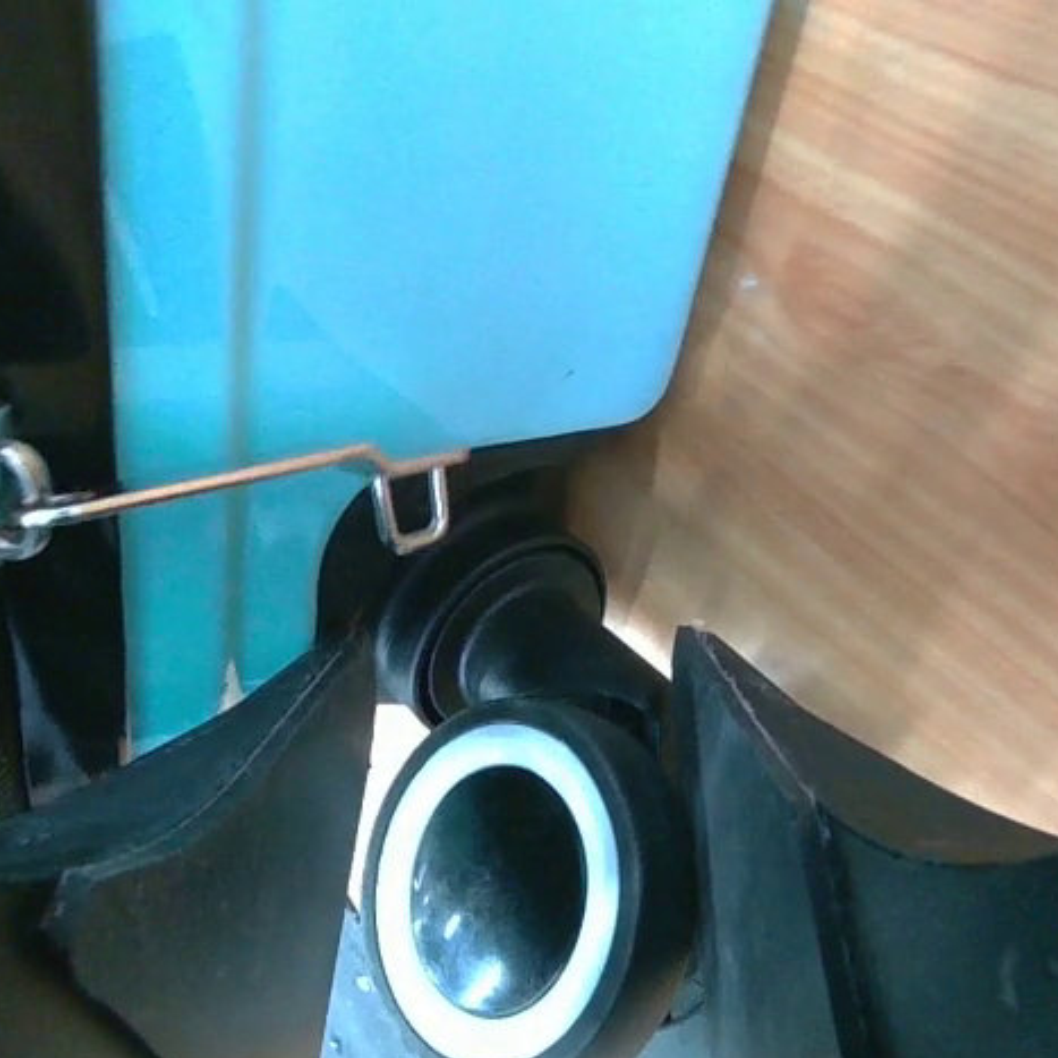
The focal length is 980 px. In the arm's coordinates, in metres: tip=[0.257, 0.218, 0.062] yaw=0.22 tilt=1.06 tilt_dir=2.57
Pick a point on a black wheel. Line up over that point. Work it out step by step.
Black wheel: pixel (529, 862)
Going straight down, the gripper lands at: (555, 635)
Error right in the image ≈ 0.020 m (as if seen from straight overhead; perspective puts the point's pixel left of the landing spot)
Error up in the image ≈ -0.024 m
Image right, in the arm's axes = (cos(yaw), sin(yaw)) = (cos(0.22), sin(0.22)) = (0.976, 0.218)
Image up, in the arm's axes = (-sin(yaw), cos(yaw)) = (-0.218, 0.976)
Move = error right × image right + error up × image up = 0.020 × (0.976, 0.218) + (-0.024) × (-0.218, 0.976) = (0.025, -0.019) m
Goal = tip + move = (0.257, 0.218) + (0.025, -0.019) = (0.282, 0.199) m
Distance to move = √(0.025² + (-0.019)²) = 0.031 m
Already lined up (within 0.02 m)? 0.031 ≥ 0.02, so no
